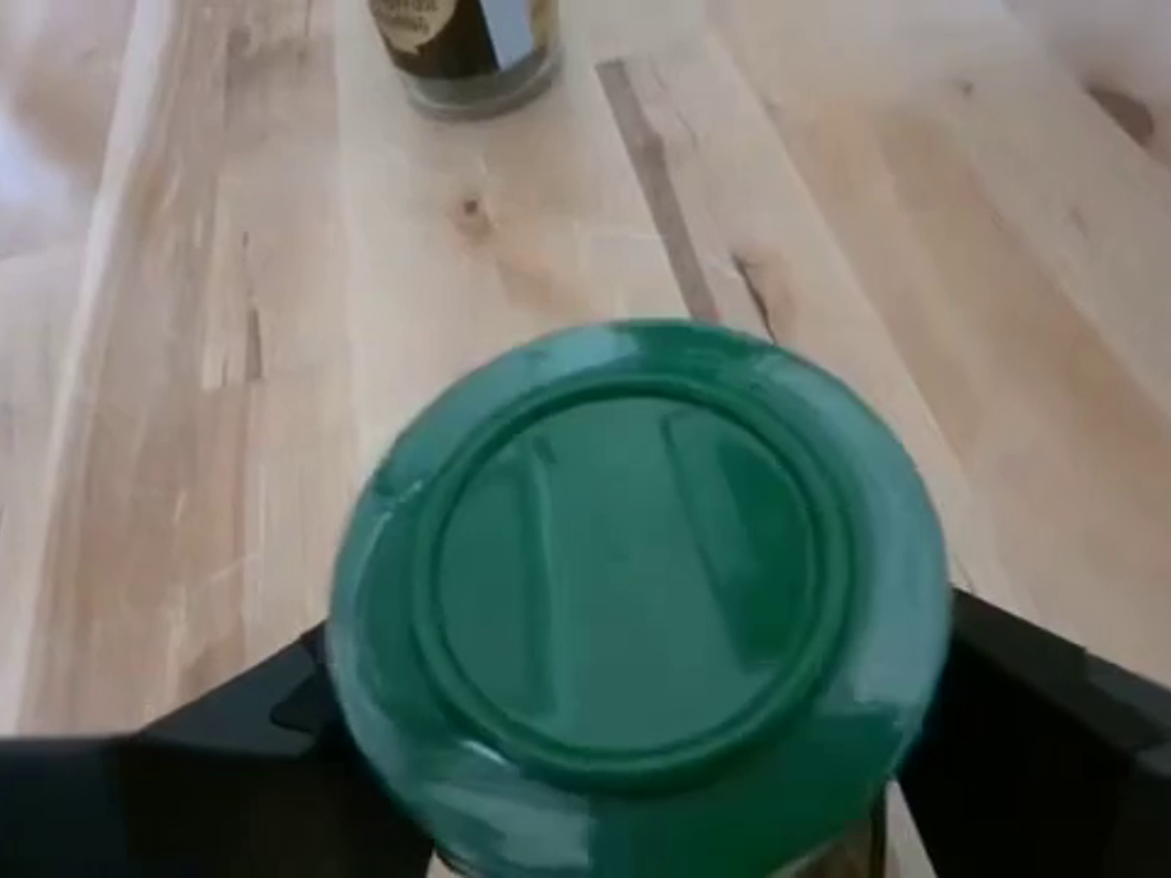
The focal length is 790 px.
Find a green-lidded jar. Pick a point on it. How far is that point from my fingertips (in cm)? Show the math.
Where the fingertips would meet: pixel (672, 581), depth ~ 10.9 cm
Green-lidded jar: pixel (635, 630), depth ~ 6.6 cm
Ahead = object depth - fingertip depth = 6.6 - 10.9 = -4.3 cm
Right of the fingertips ~ -0.7 cm
Down from the fingertips ~ -0.3 cm
Total distance = sqrt(ahead**2 + right**2 + down**2) = sqrt((-4.3)**2 + (-0.7)**2 + (-0.3)**2) = 4.4 cm
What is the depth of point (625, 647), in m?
0.066
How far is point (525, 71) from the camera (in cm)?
25.3
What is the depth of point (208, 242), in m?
0.250
